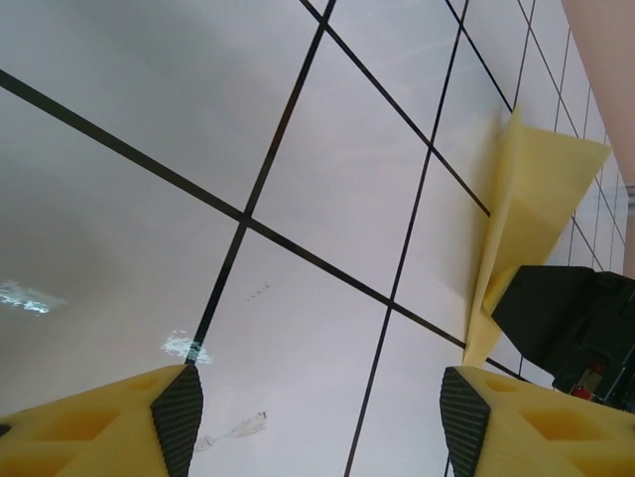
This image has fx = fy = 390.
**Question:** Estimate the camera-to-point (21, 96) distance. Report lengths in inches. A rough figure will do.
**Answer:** 4 in

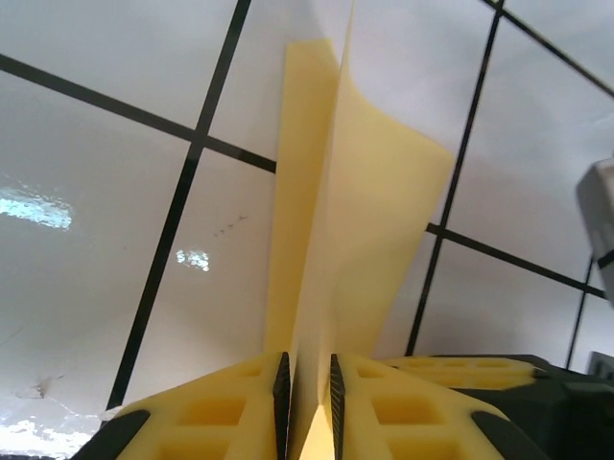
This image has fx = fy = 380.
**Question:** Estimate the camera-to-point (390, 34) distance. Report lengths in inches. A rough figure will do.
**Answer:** 6 in

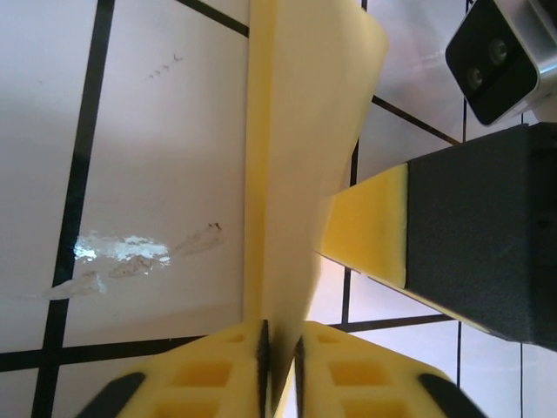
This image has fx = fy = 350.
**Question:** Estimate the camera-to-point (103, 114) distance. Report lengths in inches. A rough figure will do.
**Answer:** 3 in

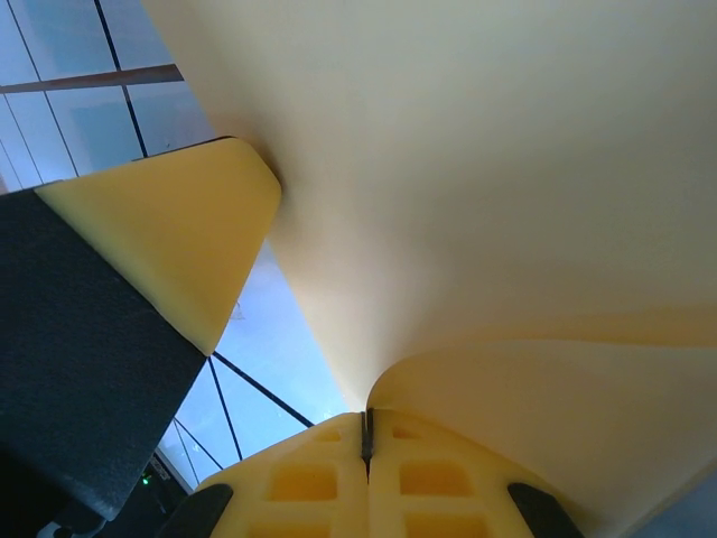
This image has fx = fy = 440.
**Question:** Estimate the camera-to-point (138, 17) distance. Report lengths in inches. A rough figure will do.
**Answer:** 4 in

